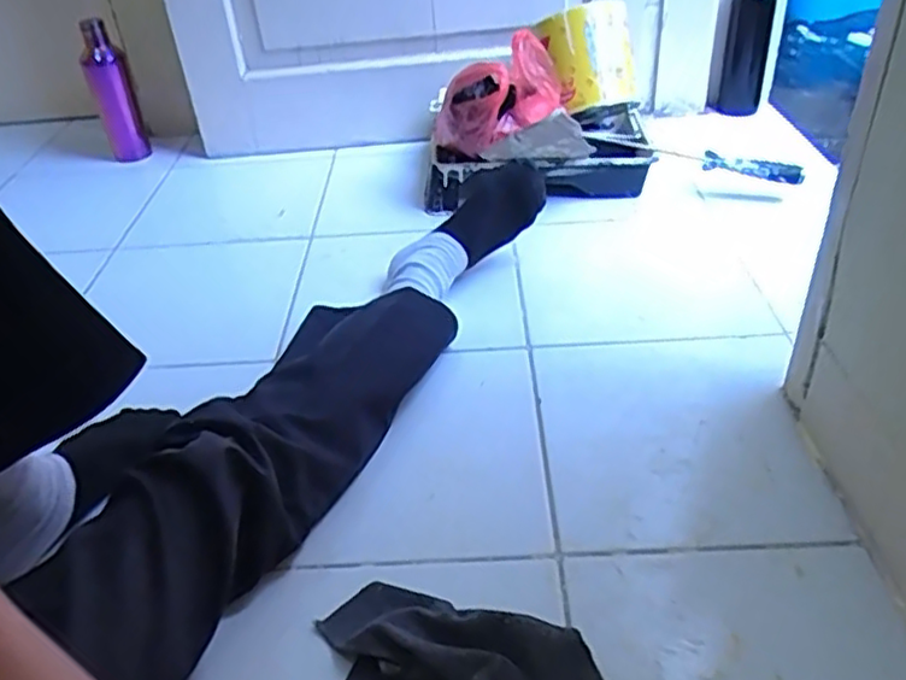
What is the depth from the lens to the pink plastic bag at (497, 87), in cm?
109.8
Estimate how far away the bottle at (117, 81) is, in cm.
135.0
